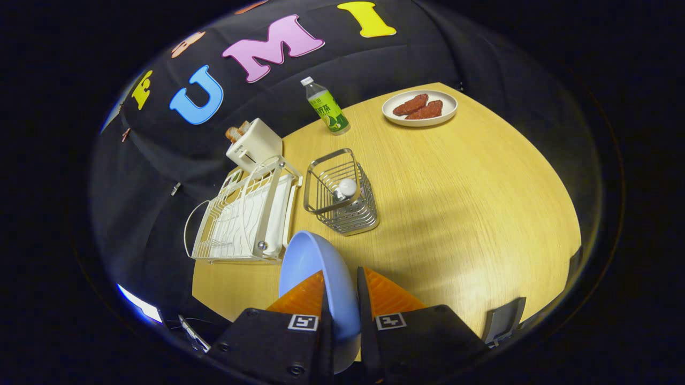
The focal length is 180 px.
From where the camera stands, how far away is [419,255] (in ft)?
0.687

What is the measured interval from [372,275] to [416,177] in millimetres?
219

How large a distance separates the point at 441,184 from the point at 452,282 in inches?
6.73

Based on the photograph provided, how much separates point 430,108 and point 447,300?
0.457 metres

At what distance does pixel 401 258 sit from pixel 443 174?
170 mm

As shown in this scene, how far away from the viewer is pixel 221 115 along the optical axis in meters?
0.538

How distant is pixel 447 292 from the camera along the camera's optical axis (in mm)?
160

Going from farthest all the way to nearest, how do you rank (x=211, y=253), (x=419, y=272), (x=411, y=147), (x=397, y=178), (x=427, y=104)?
(x=211, y=253)
(x=427, y=104)
(x=411, y=147)
(x=397, y=178)
(x=419, y=272)

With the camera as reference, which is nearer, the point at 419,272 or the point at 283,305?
the point at 283,305

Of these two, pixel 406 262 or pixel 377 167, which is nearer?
pixel 406 262

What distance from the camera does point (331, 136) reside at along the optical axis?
0.509 m

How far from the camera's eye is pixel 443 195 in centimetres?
23.8

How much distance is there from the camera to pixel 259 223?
25.2 centimetres

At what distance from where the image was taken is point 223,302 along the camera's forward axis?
0.976 feet

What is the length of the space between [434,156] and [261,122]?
583 mm

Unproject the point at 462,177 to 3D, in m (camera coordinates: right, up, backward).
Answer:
(0.183, 0.041, -0.236)

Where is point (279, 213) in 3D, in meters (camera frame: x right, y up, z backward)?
(-0.152, -0.036, -0.371)

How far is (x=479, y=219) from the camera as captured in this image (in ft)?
0.620

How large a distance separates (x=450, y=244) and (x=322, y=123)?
0.605 m

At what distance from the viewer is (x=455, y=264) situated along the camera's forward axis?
6.94 inches

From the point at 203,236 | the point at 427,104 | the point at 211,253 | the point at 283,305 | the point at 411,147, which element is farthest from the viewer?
the point at 203,236

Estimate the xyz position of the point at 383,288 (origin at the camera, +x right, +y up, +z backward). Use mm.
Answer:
(24, -69, -102)

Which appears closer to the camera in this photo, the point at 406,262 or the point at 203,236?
the point at 406,262
